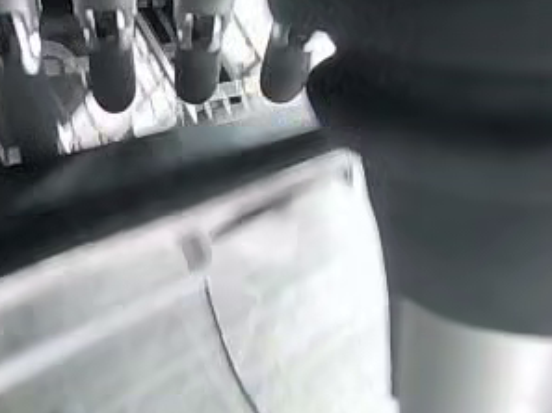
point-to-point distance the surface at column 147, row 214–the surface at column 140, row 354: 654 millimetres
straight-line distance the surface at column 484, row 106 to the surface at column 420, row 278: 25 millimetres
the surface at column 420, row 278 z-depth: 74 millimetres
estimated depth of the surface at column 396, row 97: 61 millimetres
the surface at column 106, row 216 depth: 113 millimetres
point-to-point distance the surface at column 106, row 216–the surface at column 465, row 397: 71 millimetres
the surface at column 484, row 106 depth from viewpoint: 57 millimetres
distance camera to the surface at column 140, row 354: 728 millimetres
